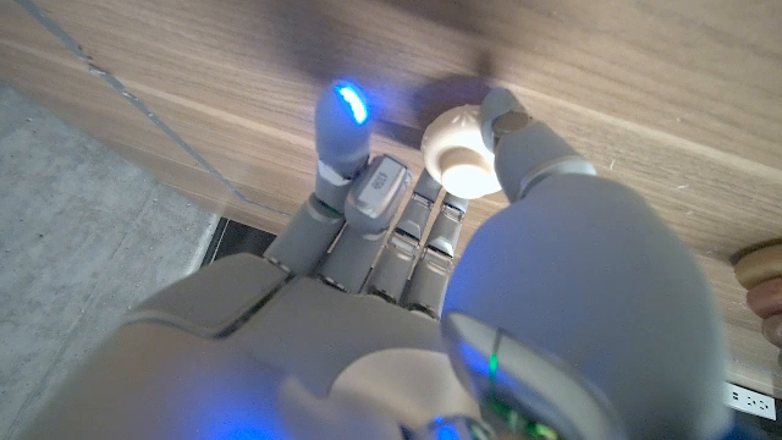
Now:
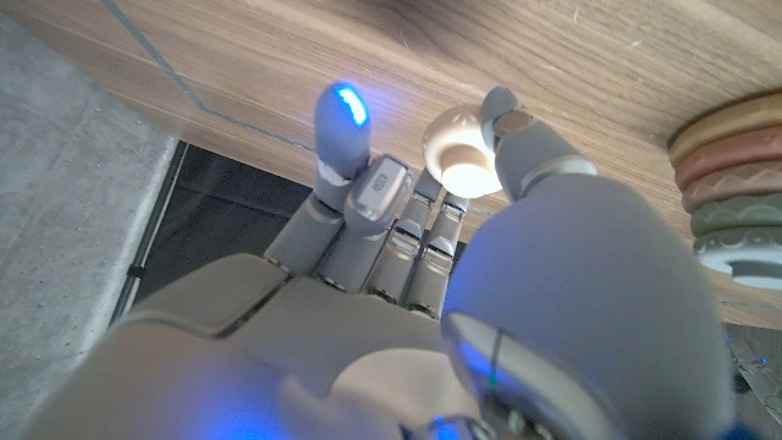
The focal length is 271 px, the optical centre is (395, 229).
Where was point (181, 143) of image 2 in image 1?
[222, 219]
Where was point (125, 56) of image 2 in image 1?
[183, 166]
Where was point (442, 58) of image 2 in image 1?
hidden
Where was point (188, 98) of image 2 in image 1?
[233, 193]
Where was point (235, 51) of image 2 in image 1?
[276, 168]
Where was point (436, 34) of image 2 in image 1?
hidden
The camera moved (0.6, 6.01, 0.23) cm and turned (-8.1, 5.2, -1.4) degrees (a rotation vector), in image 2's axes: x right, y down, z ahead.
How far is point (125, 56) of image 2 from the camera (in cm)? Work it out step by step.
Same point in image 1: (183, 166)
Lens distortion: small, but non-square pixels can throw off triangulation
Estimated depth ≈ 35.9 cm
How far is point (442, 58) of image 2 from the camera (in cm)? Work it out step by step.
Same point in image 1: hidden, so can't triangulate
Estimated depth ≈ 20.8 cm
